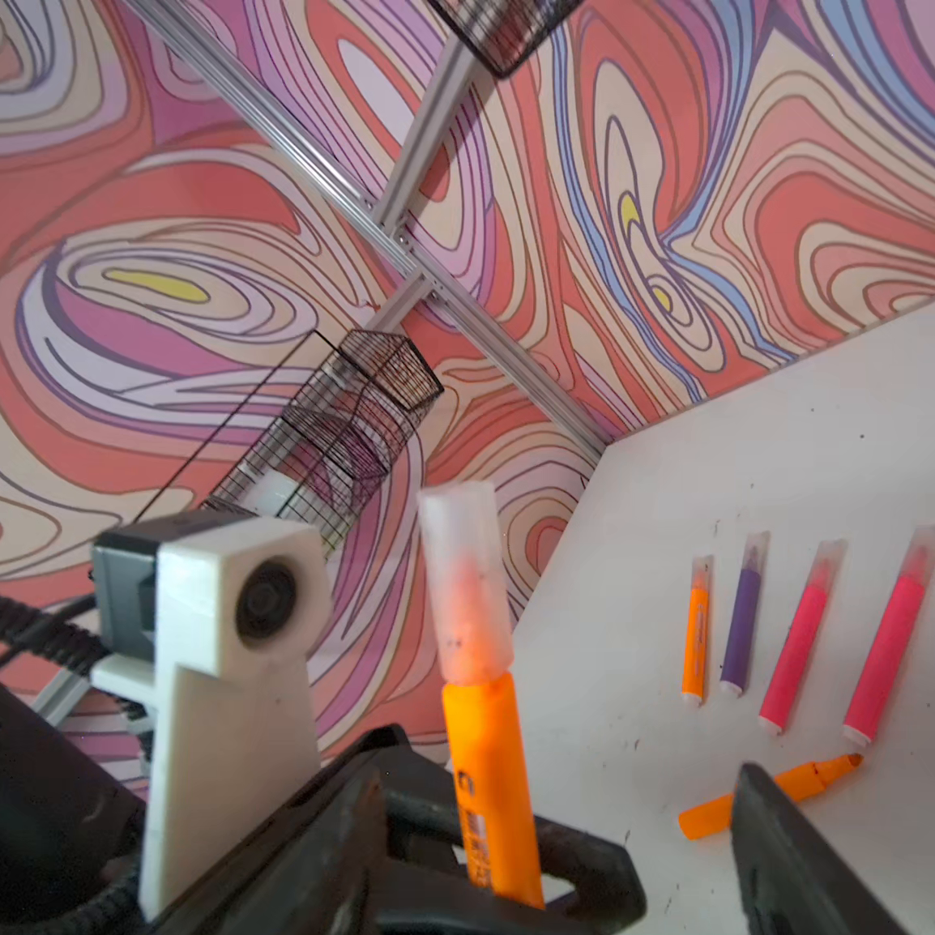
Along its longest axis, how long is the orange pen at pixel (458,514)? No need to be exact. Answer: In the real world, the longest dimension of the orange pen at pixel (458,514) is about 8 cm.
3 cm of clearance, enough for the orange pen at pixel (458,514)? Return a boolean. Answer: true
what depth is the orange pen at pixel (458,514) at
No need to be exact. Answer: The orange pen at pixel (458,514) has a depth from the camera of 11 cm.
